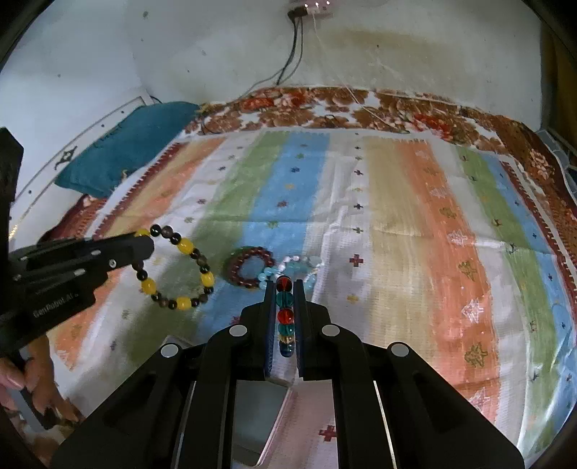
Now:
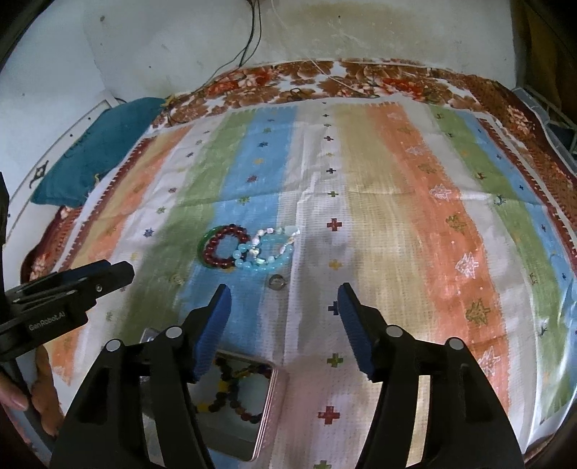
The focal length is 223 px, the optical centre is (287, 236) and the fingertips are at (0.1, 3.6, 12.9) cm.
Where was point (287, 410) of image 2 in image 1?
[291, 426]
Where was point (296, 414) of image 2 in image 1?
[299, 430]
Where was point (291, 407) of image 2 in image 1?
[295, 424]
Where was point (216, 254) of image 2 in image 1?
[241, 273]
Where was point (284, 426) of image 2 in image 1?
[286, 440]
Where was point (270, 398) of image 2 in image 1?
[282, 413]
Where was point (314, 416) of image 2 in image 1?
[315, 433]
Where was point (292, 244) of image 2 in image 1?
[316, 274]
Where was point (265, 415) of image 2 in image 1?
[275, 428]
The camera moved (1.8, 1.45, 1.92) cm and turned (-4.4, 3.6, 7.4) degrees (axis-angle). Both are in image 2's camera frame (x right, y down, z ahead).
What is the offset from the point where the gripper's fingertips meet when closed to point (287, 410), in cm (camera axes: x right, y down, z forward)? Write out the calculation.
Match in image 1: (291, 426)
Lens distortion: too large to triangulate
Depth ≈ 16.8 cm
Right of the camera ≈ 0.0 cm
Down from the camera ≈ 17.0 cm
Offset = (right, down, depth) − fingertips = (0.0, 17.0, 16.8) − (0.1, 3.6, 12.9) = (-0.1, 13.4, 3.9) cm
Between the fingers? no
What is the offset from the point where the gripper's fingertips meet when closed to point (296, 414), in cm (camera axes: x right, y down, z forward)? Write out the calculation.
Match in image 1: (299, 430)
Lens distortion: too large to triangulate
Depth ≈ 16.3 cm
Right of the camera ≈ 0.8 cm
Down from the camera ≈ 17.2 cm
Offset = (right, down, depth) − fingertips = (0.8, 17.2, 16.3) − (0.1, 3.6, 12.9) = (0.7, 13.6, 3.4) cm
Between the fingers? no
